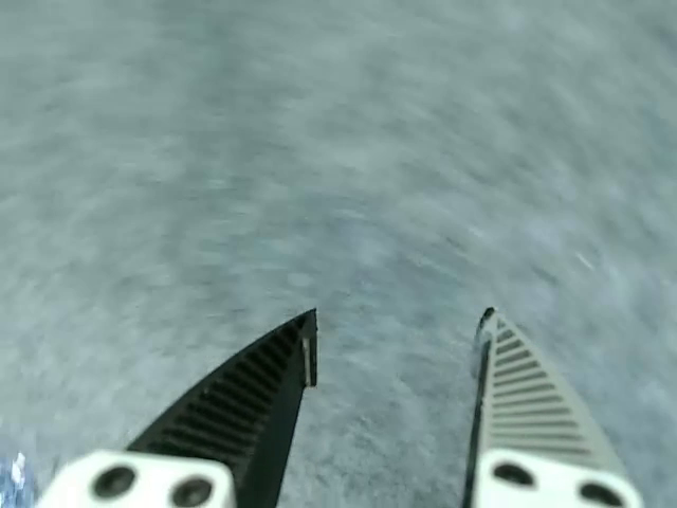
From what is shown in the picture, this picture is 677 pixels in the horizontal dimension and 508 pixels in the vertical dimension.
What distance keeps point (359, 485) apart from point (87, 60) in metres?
0.187

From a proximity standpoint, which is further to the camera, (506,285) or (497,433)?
(506,285)

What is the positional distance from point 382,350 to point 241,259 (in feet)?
0.193

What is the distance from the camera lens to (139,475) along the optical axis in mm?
73

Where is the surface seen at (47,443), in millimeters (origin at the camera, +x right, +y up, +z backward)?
(-140, -91, -230)

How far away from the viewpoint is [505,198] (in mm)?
129

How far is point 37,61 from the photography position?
198 millimetres

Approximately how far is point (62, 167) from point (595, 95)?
0.197m

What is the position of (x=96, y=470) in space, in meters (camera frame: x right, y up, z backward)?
(-0.037, -0.033, -0.073)

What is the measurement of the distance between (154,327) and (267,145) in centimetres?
8.8

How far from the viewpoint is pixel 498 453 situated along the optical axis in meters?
0.076

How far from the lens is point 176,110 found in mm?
172

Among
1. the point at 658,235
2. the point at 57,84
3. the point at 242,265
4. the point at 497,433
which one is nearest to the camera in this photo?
the point at 497,433

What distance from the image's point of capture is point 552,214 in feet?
0.411

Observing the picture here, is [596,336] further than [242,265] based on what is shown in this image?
No

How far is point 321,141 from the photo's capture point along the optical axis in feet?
0.491

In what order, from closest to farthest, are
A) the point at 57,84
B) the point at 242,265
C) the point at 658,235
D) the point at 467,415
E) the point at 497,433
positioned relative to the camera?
the point at 497,433
the point at 658,235
the point at 467,415
the point at 242,265
the point at 57,84

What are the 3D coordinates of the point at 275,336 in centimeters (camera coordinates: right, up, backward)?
(-1.5, -2.0, -11.9)

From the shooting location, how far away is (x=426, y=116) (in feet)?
0.443

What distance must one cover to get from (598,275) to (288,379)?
82mm

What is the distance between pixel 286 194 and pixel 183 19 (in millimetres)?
71

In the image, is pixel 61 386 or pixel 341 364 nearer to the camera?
pixel 341 364

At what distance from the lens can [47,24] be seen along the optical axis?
192 mm
